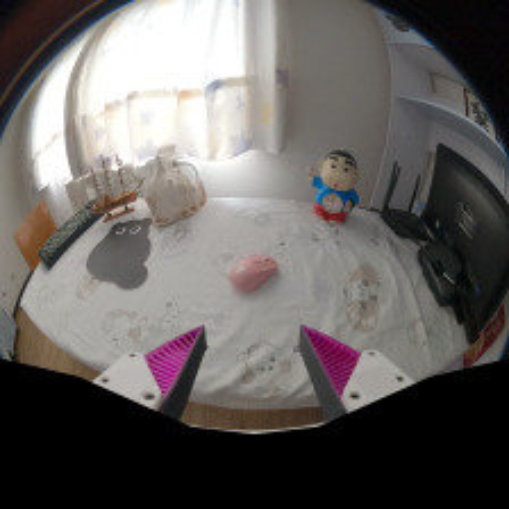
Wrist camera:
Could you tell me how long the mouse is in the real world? Approx. 92 mm.
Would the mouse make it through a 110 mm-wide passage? Yes.
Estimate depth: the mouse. Approx. 392 mm.
